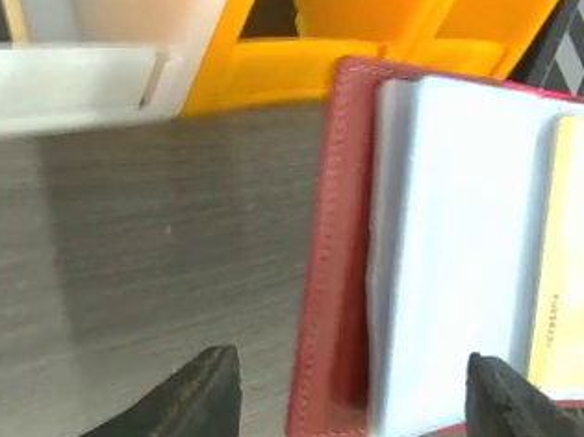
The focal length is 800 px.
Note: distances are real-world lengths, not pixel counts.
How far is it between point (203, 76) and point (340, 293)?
0.10 meters

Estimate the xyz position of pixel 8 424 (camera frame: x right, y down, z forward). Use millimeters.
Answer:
(-87, 64, 251)

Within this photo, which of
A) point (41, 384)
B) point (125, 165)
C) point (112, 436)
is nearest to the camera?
point (112, 436)

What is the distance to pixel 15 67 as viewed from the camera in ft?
0.73

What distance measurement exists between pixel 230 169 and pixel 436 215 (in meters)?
0.15

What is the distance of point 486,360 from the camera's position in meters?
0.13

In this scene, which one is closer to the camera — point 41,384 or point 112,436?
point 112,436

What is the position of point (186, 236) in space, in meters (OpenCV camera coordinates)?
(-0.040, 0.007, 0.313)

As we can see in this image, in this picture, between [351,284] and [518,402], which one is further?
[351,284]

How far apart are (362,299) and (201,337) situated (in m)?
0.12

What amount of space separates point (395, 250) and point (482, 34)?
0.28m

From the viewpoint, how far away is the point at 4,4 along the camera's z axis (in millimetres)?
270

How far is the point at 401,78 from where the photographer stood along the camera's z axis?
19.9cm

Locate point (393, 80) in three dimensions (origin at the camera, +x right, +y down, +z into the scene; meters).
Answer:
(0.026, -0.034, 0.198)

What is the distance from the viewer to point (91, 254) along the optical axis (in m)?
0.28

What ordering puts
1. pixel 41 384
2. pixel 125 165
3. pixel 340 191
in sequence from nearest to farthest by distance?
pixel 340 191
pixel 41 384
pixel 125 165

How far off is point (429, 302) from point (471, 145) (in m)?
0.04

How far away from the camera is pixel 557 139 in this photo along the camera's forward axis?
224mm

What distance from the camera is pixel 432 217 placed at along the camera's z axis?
20.2 centimetres

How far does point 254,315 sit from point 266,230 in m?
0.04

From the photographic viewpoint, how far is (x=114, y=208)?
0.29 meters

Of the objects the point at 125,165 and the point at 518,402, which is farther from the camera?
the point at 125,165

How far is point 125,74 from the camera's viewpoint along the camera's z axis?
0.826 ft
